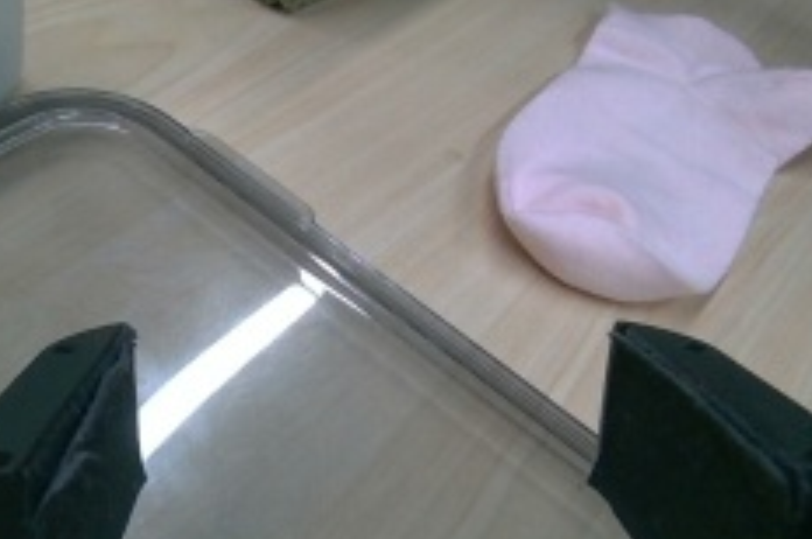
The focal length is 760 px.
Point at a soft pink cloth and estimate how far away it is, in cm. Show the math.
Position in the image: (649, 141)
Edges: (562, 74), (751, 219)
Apparent size = √((751 − 562)² + (219 − 74)²) = 238 px
Actual size ≈ 7.8 cm
Depth = focal length × actual size / apparent size = 760 × 7.8 / 238 = 24.9 cm
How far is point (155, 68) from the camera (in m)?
0.226
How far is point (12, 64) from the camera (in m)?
0.191
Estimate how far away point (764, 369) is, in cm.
21.1
